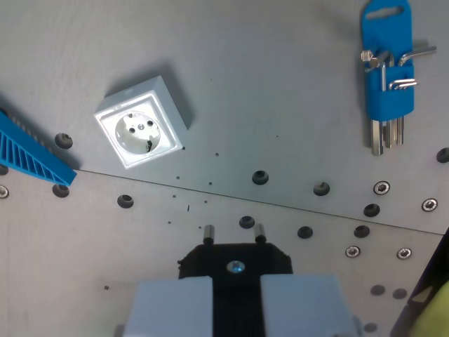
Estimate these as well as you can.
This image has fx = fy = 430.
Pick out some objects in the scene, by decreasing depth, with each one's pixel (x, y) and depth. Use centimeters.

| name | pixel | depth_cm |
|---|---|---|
| blue plastic part | [19, 152] | 41.9 |
| white power socket | [142, 123] | 40.0 |
| blue plastic part | [393, 34] | 39.5 |
| blue hex key set | [388, 54] | 38.7 |

